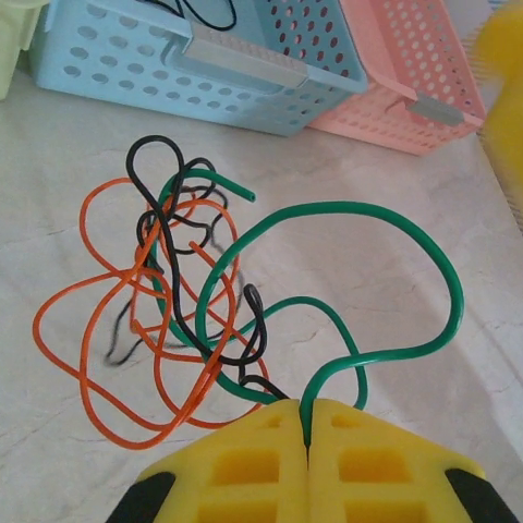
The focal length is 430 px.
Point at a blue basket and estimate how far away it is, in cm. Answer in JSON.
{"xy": [126, 76], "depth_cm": 24.3}
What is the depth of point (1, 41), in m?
0.186
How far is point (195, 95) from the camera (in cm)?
27.4
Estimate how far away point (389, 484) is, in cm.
6.0
